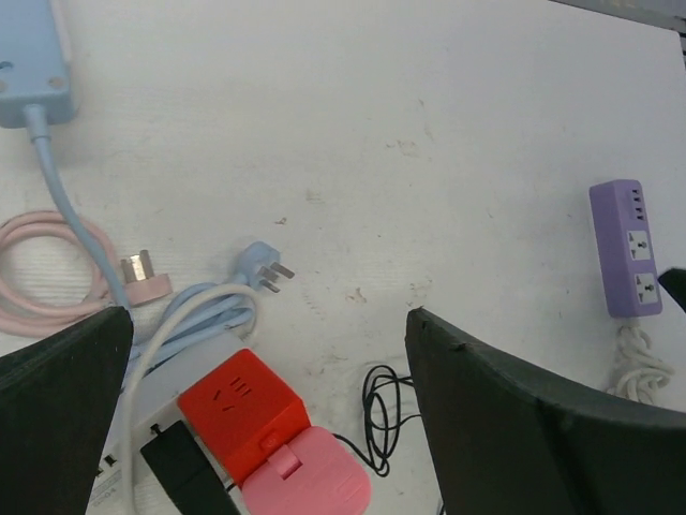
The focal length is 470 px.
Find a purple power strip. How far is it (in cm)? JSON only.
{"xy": [617, 197], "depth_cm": 52.6}
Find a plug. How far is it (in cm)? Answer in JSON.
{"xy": [261, 268], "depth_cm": 35.8}
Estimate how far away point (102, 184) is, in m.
0.35
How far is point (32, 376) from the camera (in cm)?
9.2
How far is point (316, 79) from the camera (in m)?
0.43
